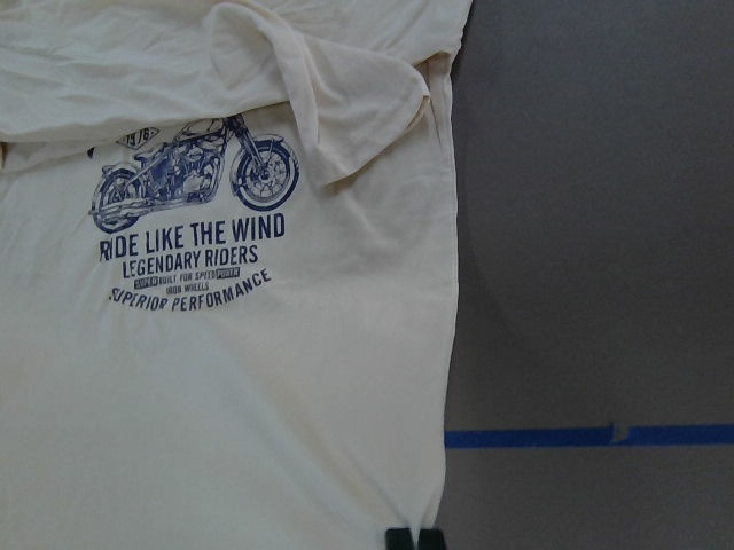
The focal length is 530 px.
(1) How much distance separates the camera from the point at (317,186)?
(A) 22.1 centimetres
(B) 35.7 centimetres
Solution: (B) 35.7 centimetres
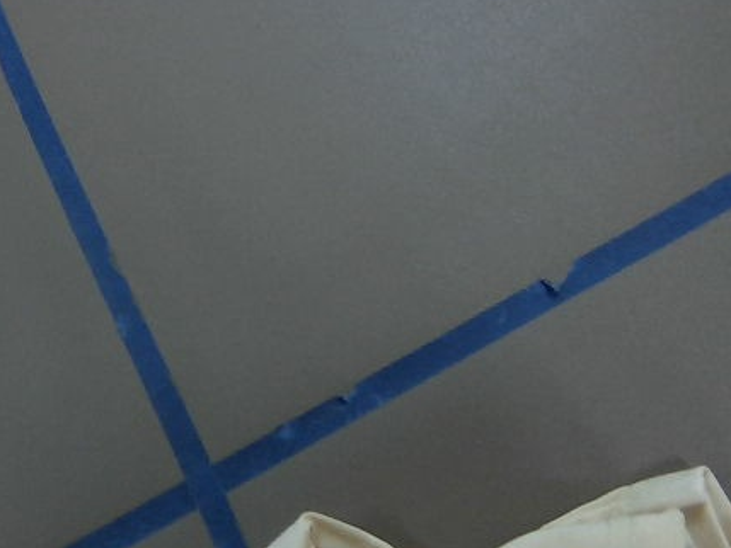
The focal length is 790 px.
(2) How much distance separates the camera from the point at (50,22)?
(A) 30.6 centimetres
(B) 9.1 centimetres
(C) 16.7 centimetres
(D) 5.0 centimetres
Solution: (A) 30.6 centimetres
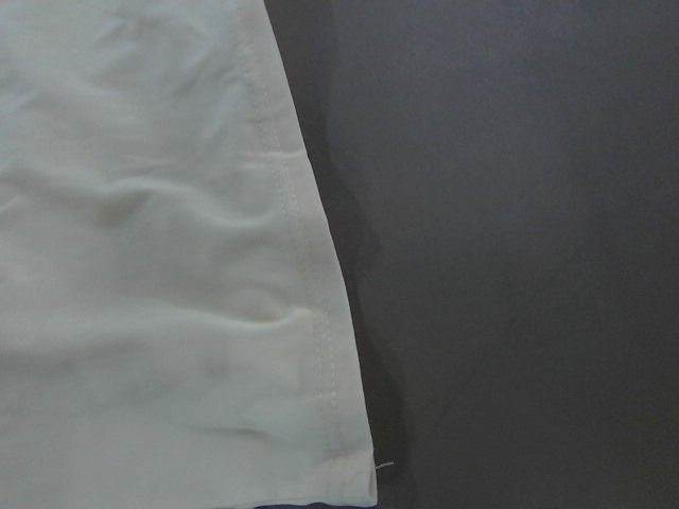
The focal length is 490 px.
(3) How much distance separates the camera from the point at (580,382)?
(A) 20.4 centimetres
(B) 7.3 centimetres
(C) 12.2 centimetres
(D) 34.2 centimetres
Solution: (A) 20.4 centimetres
